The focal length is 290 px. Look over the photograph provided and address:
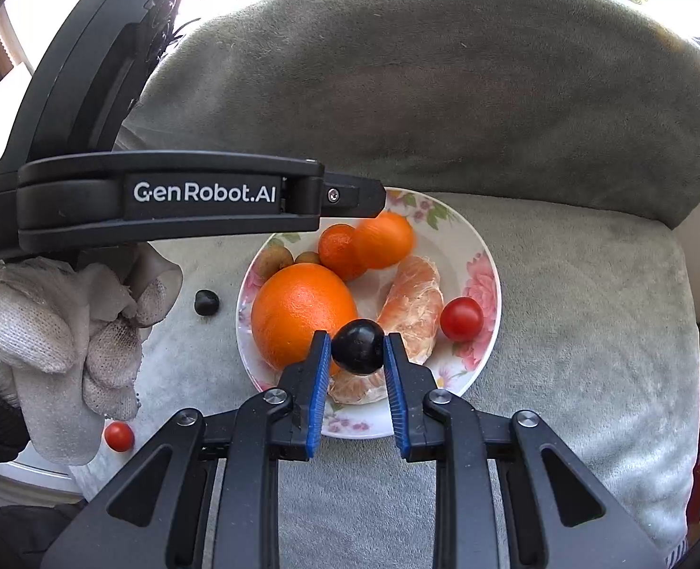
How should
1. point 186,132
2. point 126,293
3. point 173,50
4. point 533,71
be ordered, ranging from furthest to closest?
point 186,132
point 173,50
point 533,71
point 126,293

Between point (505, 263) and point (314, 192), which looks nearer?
point (314, 192)

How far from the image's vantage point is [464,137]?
189mm

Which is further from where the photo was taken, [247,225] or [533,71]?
[533,71]

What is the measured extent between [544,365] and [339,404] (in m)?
0.137

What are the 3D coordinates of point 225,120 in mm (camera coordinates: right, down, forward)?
(-106, -136, 202)

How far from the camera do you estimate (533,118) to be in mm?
150

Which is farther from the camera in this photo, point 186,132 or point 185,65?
point 186,132

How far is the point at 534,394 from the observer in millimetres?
153

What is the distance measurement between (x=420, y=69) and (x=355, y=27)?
0.165 ft

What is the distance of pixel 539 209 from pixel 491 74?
0.129 metres

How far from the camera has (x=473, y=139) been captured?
7.41 inches

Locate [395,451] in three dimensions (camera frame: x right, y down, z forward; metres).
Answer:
(0.028, 0.105, 0.161)

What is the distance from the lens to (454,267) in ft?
0.626

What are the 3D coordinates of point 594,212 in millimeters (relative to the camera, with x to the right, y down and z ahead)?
(225, -62, 193)

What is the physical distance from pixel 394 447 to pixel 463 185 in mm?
216

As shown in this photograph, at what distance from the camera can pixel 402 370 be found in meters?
0.094

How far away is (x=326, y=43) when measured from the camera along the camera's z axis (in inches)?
5.52

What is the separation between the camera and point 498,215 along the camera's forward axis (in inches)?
8.67

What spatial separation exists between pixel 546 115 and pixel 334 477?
0.927 ft

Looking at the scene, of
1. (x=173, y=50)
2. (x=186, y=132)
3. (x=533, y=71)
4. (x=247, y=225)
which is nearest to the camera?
(x=247, y=225)

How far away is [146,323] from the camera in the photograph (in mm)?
101

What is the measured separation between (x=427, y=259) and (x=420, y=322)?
59 millimetres
